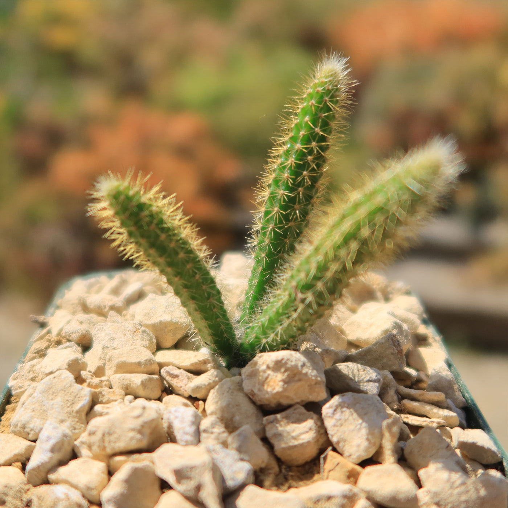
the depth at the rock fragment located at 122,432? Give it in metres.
0.122 meters
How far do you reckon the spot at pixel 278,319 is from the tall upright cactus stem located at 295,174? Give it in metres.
0.025 meters
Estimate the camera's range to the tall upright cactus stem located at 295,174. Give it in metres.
0.138 meters
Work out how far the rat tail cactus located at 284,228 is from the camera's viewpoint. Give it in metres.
0.143 meters
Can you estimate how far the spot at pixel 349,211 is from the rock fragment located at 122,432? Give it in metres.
0.049 meters
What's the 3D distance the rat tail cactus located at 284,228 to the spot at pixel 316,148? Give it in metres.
0.016 meters
